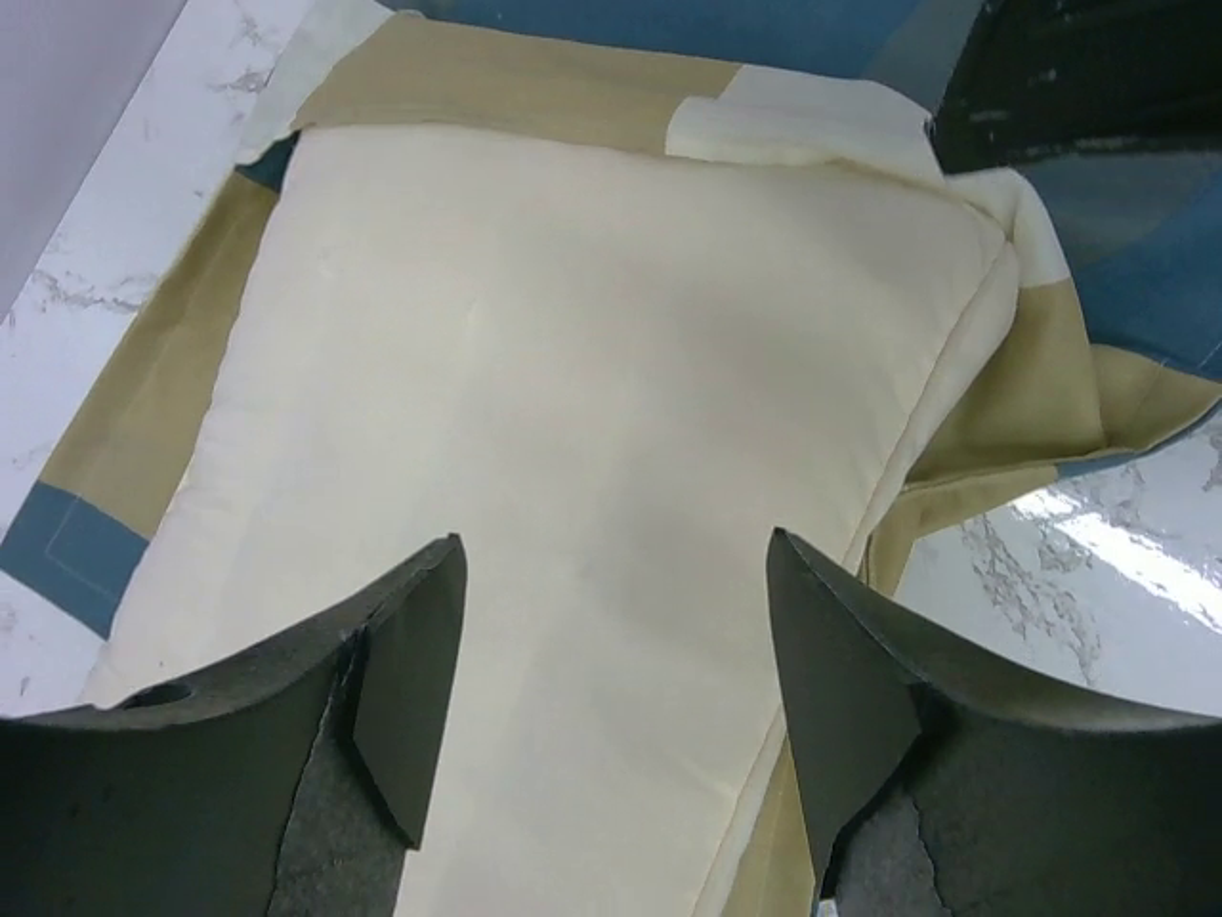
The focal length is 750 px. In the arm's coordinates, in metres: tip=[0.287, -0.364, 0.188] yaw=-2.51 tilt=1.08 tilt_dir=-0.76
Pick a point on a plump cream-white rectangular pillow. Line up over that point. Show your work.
Plump cream-white rectangular pillow: pixel (571, 323)
Where the gripper would land: (707, 566)
Error right in the picture ~ -0.043 m
Error up in the picture ~ 0.081 m
Picture right, in the arm's axes = (cos(yaw), sin(yaw)) = (cos(-2.51), sin(-2.51)) = (-0.807, -0.590)
Picture up, in the arm's axes = (-sin(yaw), cos(yaw)) = (0.590, -0.807)
Move = error right * picture right + error up * picture up = -0.043 * (-0.807, -0.590) + 0.081 * (0.590, -0.807) = (0.082, -0.040) m
Target = tip + move = (0.287, -0.364) + (0.082, -0.040) = (0.369, -0.404) m
Distance to move = sqrt(0.082**2 + (-0.040)**2) = 0.091 m
Lined up before the move (within 0.02 m)? 0.091 >= 0.02, so no
